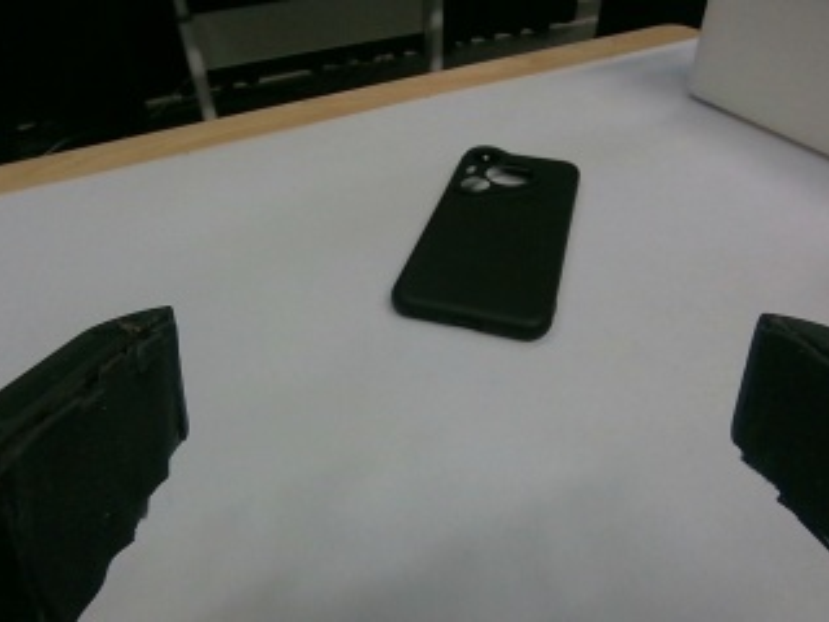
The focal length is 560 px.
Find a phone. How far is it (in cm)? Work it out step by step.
Position in the image: (480, 273)
Edge pixels: (426, 227), (564, 254)
Span in pixels = sqrt((564 - 426)^2 + (254 - 227)^2) = 141 px
True span: about 7.5 cm
Depth = focal length * true span / span in pixels = 560 * 7.5 / 141 = 29.8 cm
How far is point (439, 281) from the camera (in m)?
0.277
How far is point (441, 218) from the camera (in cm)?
31.7
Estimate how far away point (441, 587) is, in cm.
18.0
